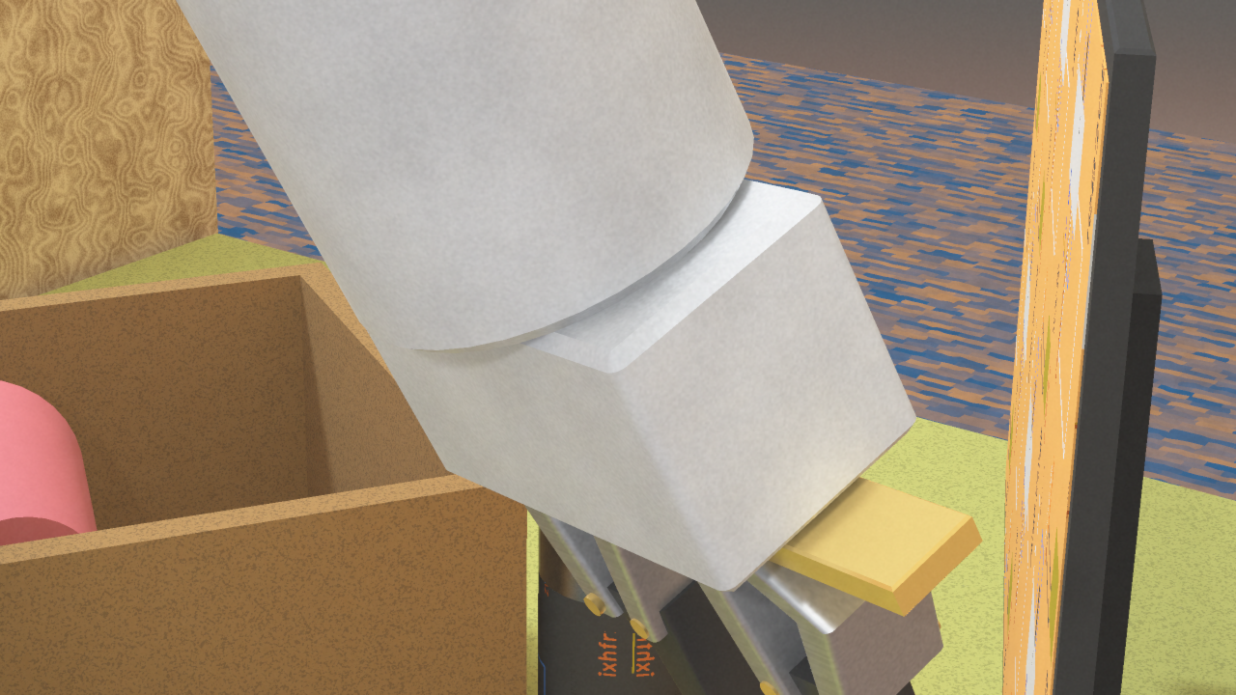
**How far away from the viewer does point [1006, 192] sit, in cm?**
479.9cm.

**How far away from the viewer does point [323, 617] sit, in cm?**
82.4cm.

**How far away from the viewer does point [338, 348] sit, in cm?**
100.0cm.

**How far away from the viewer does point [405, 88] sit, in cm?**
32.6cm.

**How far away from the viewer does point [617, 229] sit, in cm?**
34.2cm.

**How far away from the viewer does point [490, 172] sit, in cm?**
33.3cm.

